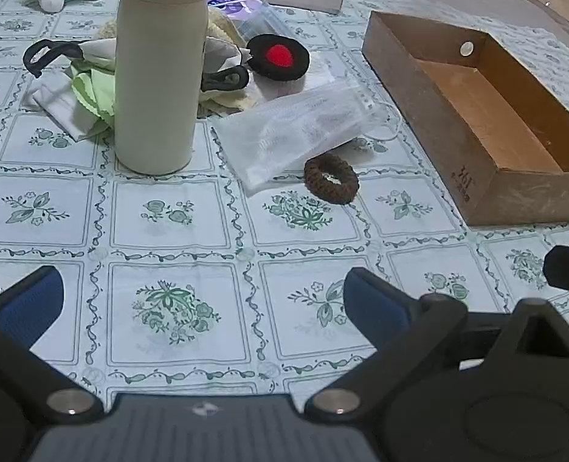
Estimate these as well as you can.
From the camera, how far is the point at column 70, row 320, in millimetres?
246 millimetres.

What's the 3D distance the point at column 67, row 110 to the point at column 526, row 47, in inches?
37.7 inches.

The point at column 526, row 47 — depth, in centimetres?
87.0 centimetres.

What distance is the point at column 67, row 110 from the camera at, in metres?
0.358 metres.

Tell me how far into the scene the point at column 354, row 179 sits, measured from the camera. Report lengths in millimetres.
381 millimetres.

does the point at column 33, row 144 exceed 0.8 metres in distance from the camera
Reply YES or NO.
NO.

